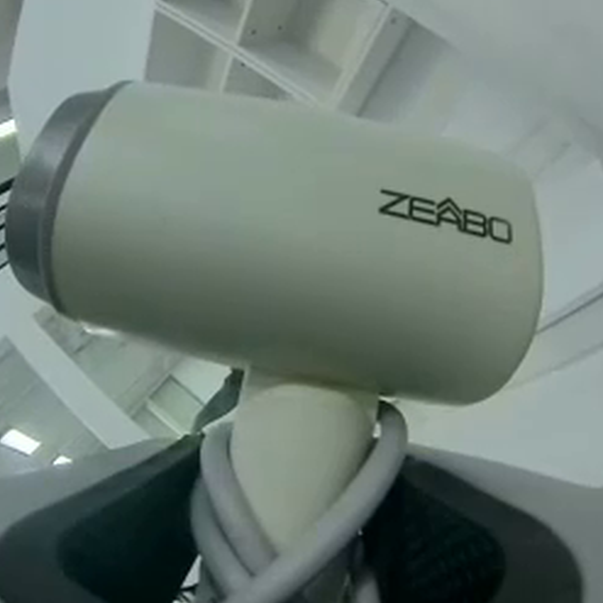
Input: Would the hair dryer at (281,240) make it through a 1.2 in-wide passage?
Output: no
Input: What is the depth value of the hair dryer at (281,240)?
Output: about 7.6 cm
